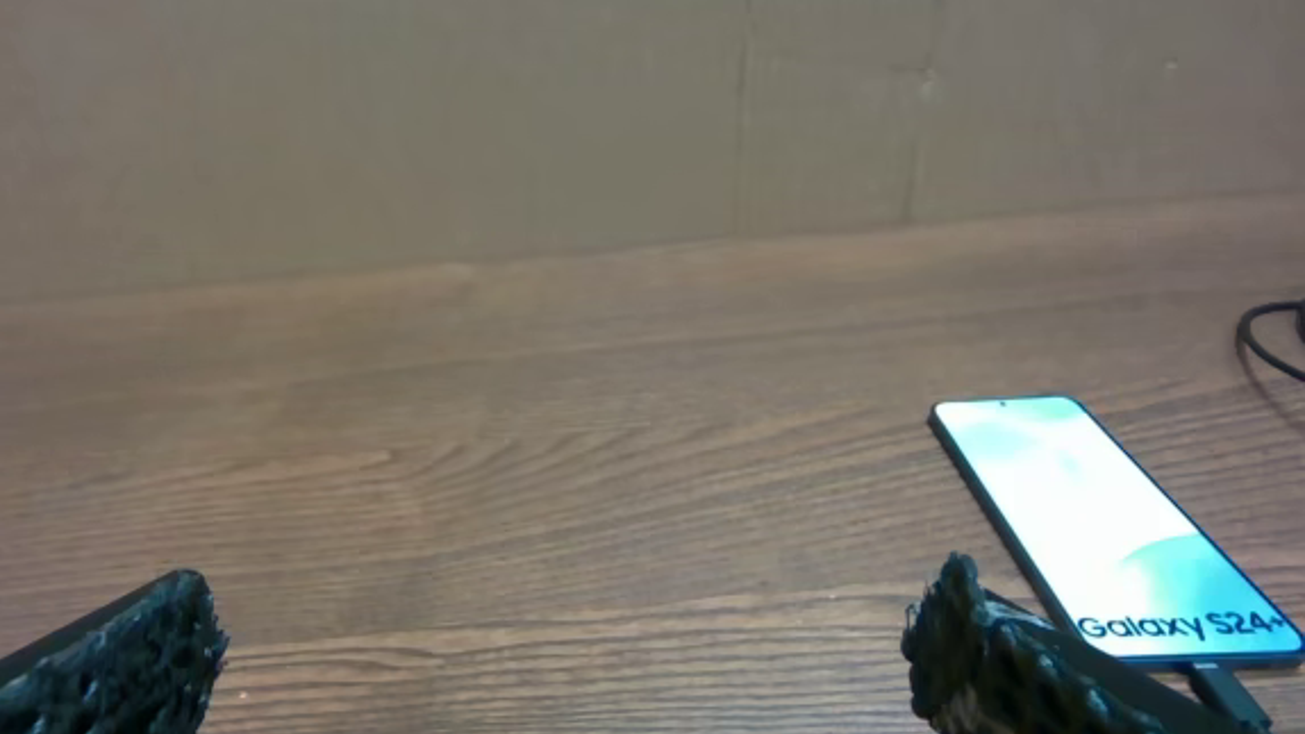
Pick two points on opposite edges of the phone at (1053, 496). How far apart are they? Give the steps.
Real size ≈ 15.3 cm
Edges: (963, 403), (1211, 660)
Size in pixels = √((1211 - 963)² + (660 - 403)²) = 357 px
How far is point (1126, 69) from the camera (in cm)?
57.7
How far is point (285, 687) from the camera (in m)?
0.28
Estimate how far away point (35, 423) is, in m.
0.46
